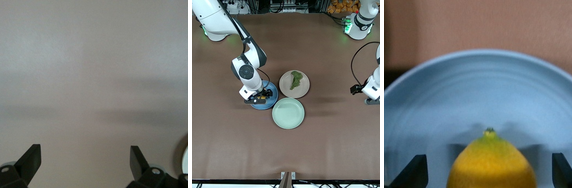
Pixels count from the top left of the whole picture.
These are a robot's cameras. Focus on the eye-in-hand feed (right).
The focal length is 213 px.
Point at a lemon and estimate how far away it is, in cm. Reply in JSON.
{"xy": [491, 171], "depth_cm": 12.0}
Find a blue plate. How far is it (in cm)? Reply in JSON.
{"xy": [492, 89], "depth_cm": 15.7}
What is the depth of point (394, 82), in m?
0.14
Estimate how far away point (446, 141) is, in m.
0.17
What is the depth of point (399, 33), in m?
0.16
